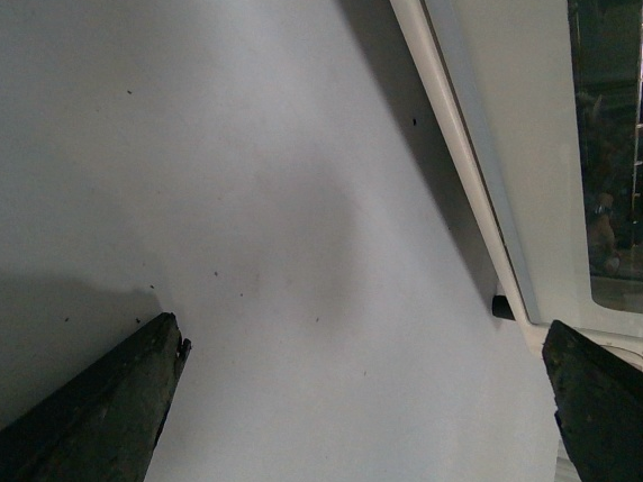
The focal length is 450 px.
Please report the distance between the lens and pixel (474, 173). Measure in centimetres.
It's roughly 18.5 cm from the lens.
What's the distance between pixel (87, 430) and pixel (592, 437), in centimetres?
Looks like 8.8 cm.
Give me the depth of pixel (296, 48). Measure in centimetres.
Roughly 13.5 cm from the viewpoint.
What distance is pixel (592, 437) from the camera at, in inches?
Pixel (592, 437) sits about 3.3 in away.
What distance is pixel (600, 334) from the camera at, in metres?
It's 0.261 m away.
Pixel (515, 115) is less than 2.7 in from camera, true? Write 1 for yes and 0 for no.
0
